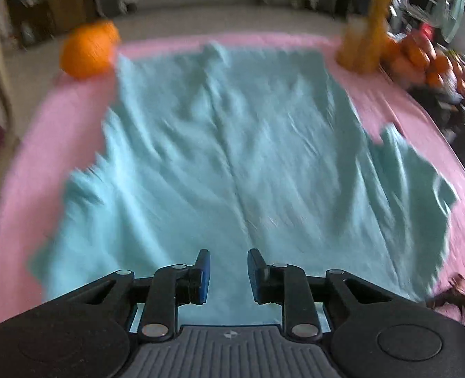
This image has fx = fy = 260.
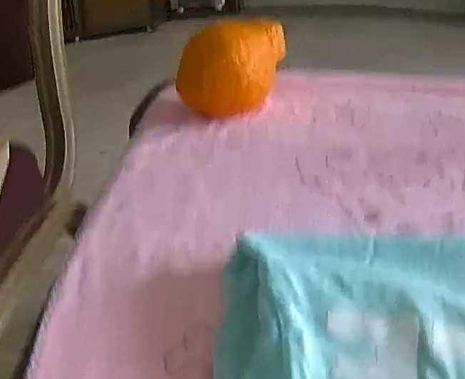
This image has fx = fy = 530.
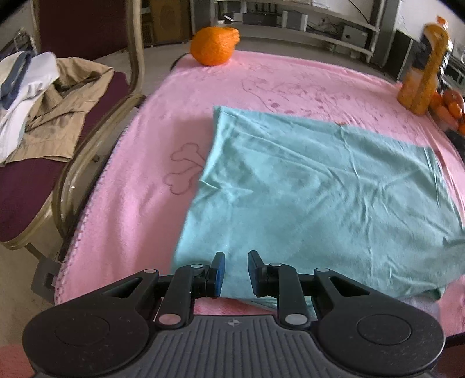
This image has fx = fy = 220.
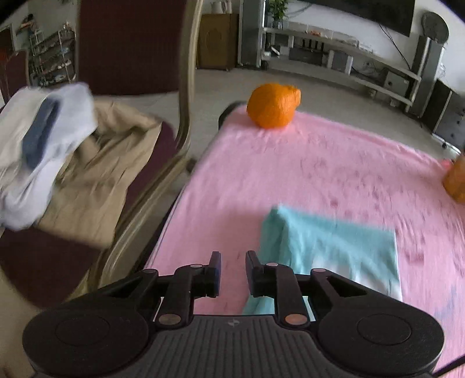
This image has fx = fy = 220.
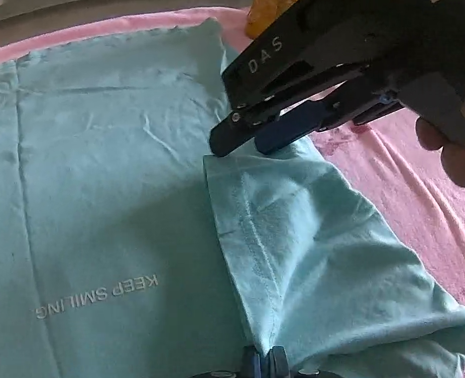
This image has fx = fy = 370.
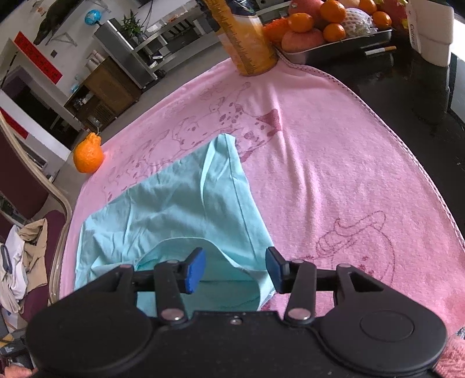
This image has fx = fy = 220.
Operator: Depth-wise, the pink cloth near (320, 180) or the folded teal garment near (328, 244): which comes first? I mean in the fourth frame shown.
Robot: The folded teal garment, by the look of it.
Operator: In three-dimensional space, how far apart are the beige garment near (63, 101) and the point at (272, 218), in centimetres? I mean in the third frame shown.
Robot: approx 33.6 centimeters
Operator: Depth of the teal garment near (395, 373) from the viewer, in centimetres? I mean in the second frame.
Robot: The camera is 24.2 centimeters from the teal garment near (395, 373).
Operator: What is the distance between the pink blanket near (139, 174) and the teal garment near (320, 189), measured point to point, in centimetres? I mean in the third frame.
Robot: It's about 19.8 centimeters.
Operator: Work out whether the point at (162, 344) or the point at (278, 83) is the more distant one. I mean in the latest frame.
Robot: The point at (278, 83) is further.
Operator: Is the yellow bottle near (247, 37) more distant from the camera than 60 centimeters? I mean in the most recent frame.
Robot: No
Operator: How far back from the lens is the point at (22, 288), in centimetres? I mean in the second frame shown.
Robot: 34.6 centimeters from the camera.
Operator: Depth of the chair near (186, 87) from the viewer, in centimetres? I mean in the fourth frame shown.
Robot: Around 33.9 centimeters.
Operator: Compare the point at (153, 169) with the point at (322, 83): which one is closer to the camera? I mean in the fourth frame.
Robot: Pretty sure it's the point at (153, 169).
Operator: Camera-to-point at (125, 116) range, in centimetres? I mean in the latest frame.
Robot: Roughly 188.7 centimeters from the viewpoint.
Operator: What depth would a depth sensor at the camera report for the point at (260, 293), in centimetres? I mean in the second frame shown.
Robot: About 28.5 centimeters.
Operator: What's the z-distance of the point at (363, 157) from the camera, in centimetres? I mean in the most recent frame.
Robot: The camera is 19.8 centimeters from the point at (363, 157).
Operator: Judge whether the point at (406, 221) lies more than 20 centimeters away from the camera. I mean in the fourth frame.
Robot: Yes
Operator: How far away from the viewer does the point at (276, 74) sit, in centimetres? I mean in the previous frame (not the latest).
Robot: About 13.5 centimeters from the camera.
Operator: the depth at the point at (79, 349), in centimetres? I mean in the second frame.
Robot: Close to 29.7 centimeters.
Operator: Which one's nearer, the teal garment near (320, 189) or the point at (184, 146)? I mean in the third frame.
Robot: It's the teal garment near (320, 189).
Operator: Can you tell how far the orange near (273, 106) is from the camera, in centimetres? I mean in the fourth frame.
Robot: Around 36.5 centimeters.
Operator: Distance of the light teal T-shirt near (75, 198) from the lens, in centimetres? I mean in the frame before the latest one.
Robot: Around 21.3 centimeters.
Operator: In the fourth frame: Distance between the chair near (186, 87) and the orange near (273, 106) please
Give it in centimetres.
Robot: It comes to 16.2 centimeters.
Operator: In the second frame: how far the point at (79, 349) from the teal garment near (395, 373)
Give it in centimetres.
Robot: About 18.3 centimeters.
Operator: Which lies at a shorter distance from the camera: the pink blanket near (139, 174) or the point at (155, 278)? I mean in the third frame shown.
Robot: The point at (155, 278), it seems.
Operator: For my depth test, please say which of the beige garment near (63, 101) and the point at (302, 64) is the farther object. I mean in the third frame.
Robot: The point at (302, 64).
